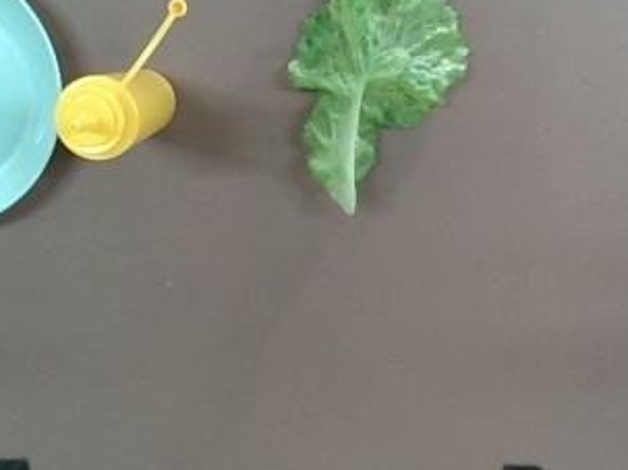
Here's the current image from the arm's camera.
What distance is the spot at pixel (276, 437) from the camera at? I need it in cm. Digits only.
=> 64.6
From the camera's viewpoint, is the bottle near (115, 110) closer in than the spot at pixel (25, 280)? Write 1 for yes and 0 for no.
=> 1
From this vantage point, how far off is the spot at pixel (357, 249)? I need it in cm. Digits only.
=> 61.0
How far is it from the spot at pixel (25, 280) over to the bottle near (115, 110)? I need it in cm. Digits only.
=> 23.5
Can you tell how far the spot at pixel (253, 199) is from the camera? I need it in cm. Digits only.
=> 60.3
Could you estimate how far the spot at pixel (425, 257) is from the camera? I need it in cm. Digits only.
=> 61.2
